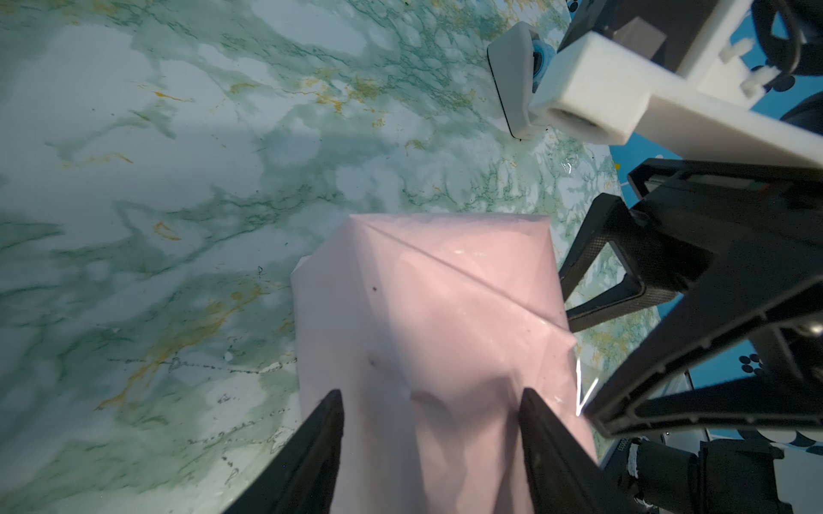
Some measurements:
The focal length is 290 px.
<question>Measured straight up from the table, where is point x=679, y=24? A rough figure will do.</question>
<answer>~0.18 m</answer>
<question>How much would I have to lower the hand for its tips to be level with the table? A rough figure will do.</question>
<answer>~0.11 m</answer>
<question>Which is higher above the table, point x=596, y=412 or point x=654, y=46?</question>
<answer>point x=654, y=46</answer>
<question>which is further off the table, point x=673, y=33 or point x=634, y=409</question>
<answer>point x=673, y=33</answer>
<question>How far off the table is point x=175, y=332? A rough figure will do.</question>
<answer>~0.00 m</answer>
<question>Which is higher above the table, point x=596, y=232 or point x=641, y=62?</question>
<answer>point x=641, y=62</answer>
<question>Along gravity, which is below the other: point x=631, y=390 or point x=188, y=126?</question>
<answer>point x=188, y=126</answer>
